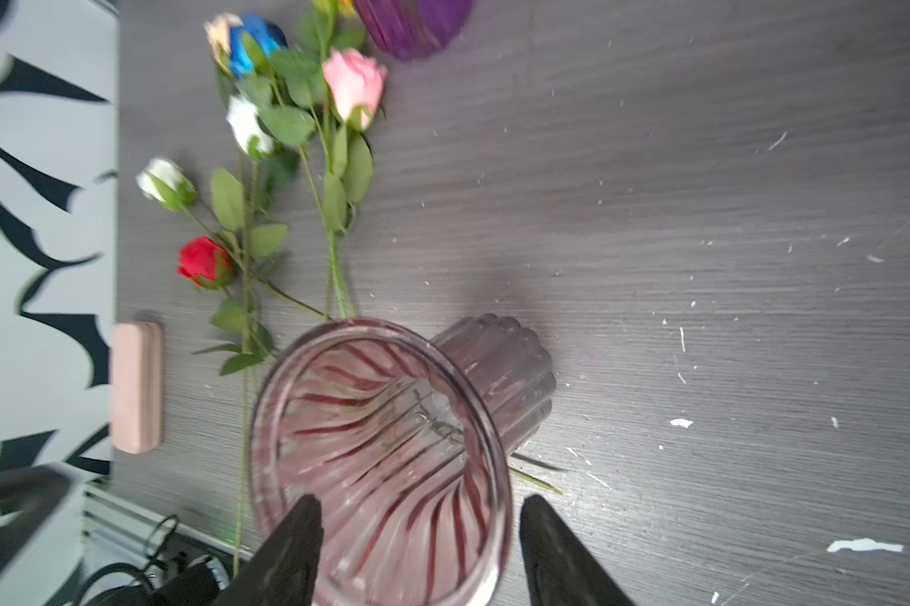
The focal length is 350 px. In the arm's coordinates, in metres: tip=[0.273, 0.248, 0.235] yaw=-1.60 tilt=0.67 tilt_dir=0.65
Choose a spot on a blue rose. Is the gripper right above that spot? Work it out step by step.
Blue rose: pixel (267, 35)
Spot straight below the gripper: (538, 385)
Offset right in the image: about -0.245 m
Offset up in the image: about 0.320 m
Image right, in the arm's axes = (cos(yaw), sin(yaw)) = (cos(-1.60), sin(-1.60)) = (-0.029, -1.000)
Image up, in the arm's axes = (-sin(yaw), cos(yaw)) = (1.000, -0.029)
Move = offset right * image right + offset up * image up = -0.245 * (-0.029, -1.000) + 0.320 * (1.000, -0.029) = (0.327, 0.236) m
New position = tip + move = (0.273, 0.248) + (0.327, 0.236) = (0.600, 0.484) m
Distance to move = sqrt(0.327^2 + 0.236^2) = 0.403 m
Lined up (within 0.02 m)? 0.403 >= 0.02, so no
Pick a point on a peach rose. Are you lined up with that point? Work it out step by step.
Peach rose: pixel (353, 74)
Spot straight below the gripper: (538, 385)
Offset right in the image: about -0.150 m
Offset up in the image: about 0.262 m
Image right, in the arm's axes = (cos(yaw), sin(yaw)) = (cos(-1.60), sin(-1.60)) = (-0.029, -1.000)
Image up, in the arm's axes = (-sin(yaw), cos(yaw)) = (1.000, -0.029)
Move = offset right * image right + offset up * image up = -0.150 * (-0.029, -1.000) + 0.262 * (1.000, -0.029) = (0.266, 0.142) m
New position = tip + move = (0.273, 0.248) + (0.266, 0.142) = (0.539, 0.390) m
Distance to move = sqrt(0.266^2 + 0.142^2) = 0.302 m
Lined up (within 0.02 m)? 0.302 >= 0.02, so no
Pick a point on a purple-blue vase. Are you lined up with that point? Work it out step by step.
Purple-blue vase: pixel (412, 27)
Spot straight below the gripper: (538, 385)
Offset right in the image: about -0.086 m
Offset up in the image: about 0.276 m
Image right, in the arm's axes = (cos(yaw), sin(yaw)) = (cos(-1.60), sin(-1.60)) = (-0.029, -1.000)
Image up, in the arm's axes = (-sin(yaw), cos(yaw)) = (1.000, -0.029)
Move = offset right * image right + offset up * image up = -0.086 * (-0.029, -1.000) + 0.276 * (1.000, -0.029) = (0.278, 0.078) m
New position = tip + move = (0.273, 0.248) + (0.278, 0.078) = (0.551, 0.326) m
Distance to move = sqrt(0.278^2 + 0.078^2) = 0.289 m
Lined up (within 0.02 m)? 0.289 >= 0.02, so no
